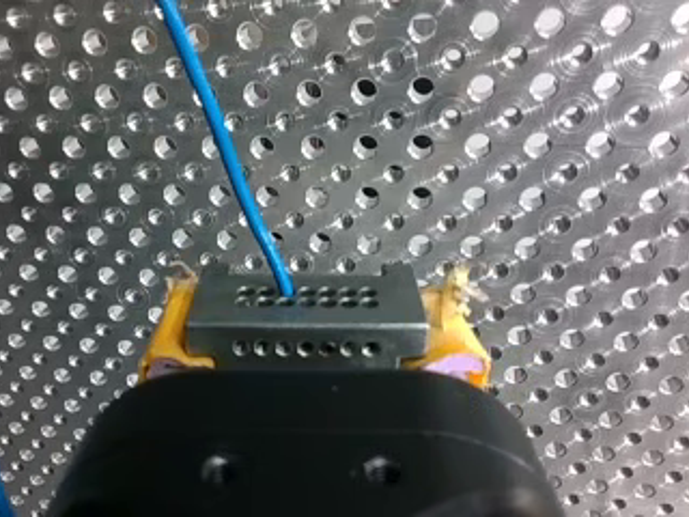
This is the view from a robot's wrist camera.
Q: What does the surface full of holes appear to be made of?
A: It appears to be made of shiny metal.
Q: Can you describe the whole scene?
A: A black gripper with worn yellow-orange fingers is holding a grey block with rows of holes. A blue cable runs from the block towards the top of the view. Behind it all is a shiny metal surface covered in holes.
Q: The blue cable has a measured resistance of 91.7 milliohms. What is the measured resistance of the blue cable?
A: 91.7 milliohms
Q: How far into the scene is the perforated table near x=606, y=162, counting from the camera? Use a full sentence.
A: The distance between the lens and the perforated table near x=606, y=162 is 23.2 cm.
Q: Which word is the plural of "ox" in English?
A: Oxen
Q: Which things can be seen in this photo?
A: A grey block with holes, a blue cable, a black gripper with yellow-orange fingers and a perforated metal surface are in view.
